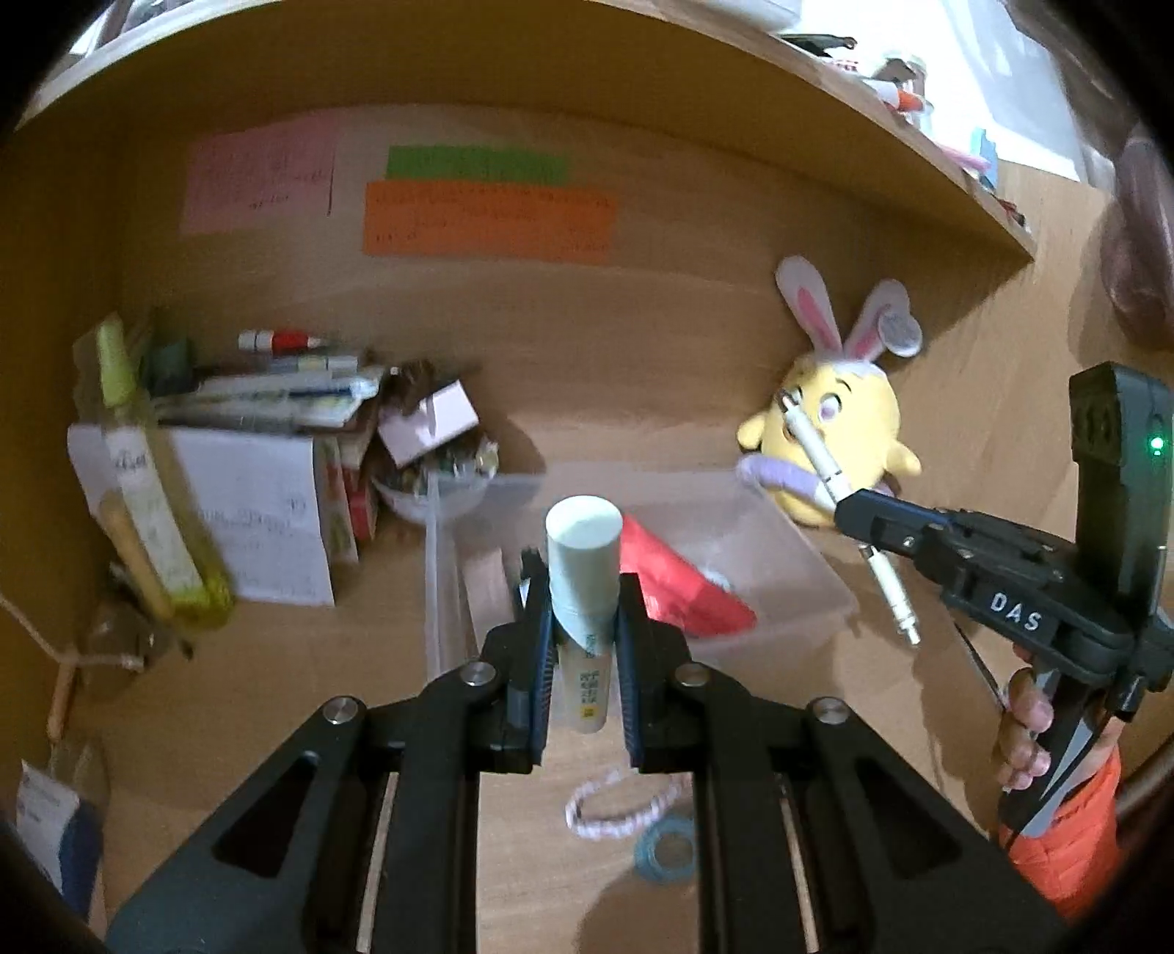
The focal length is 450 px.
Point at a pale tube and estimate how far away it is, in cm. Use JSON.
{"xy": [585, 528], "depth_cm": 9.3}
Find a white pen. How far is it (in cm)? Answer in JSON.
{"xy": [899, 601], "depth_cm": 16.4}
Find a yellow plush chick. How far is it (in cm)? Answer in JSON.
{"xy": [850, 402], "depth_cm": 36.6}
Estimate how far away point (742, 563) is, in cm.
37.0
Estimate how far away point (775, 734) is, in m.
0.064
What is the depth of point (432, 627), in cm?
19.4
